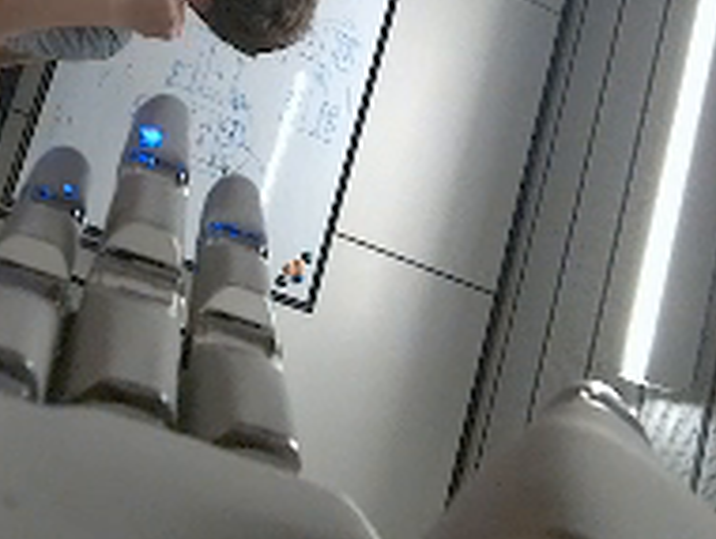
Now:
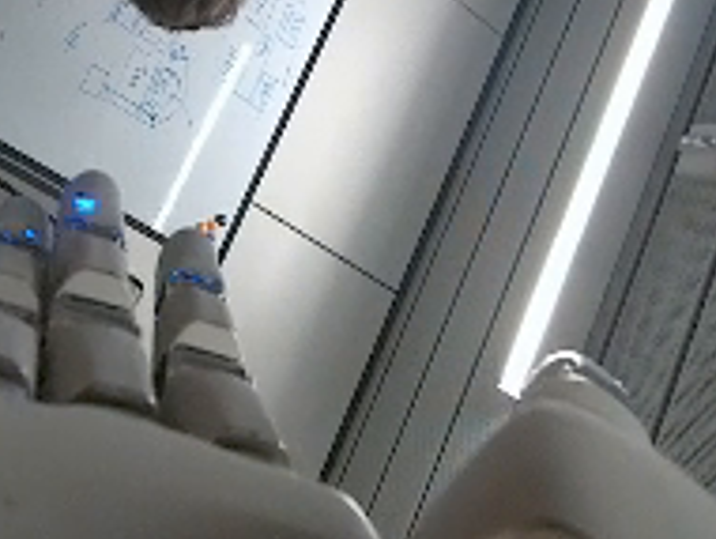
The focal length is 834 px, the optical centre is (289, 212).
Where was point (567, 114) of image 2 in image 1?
[642, 81]
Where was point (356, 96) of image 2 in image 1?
[420, 105]
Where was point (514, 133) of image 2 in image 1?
[589, 110]
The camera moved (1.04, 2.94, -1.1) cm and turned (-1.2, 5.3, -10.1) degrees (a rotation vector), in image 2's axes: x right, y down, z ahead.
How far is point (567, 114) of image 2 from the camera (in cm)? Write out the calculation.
Match in image 1: (642, 81)
Lens distortion: small, but non-square pixels can throw off triangulation
Depth ≈ 218.4 cm
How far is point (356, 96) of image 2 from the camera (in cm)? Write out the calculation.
Match in image 1: (420, 105)
Lens distortion: small, but non-square pixels can throw off triangulation
Depth ≈ 241.3 cm
